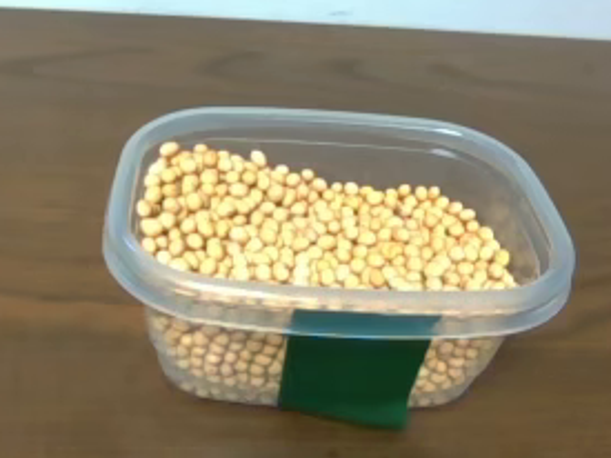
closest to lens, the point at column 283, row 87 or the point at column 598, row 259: point at column 598, row 259
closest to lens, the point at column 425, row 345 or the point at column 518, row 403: point at column 425, row 345
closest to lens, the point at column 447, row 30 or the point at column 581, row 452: point at column 581, row 452
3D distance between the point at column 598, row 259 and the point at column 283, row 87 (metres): 0.227
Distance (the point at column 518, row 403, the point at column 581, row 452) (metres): 0.028
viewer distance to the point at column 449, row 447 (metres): 0.266
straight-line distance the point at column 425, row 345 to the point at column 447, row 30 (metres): 0.411
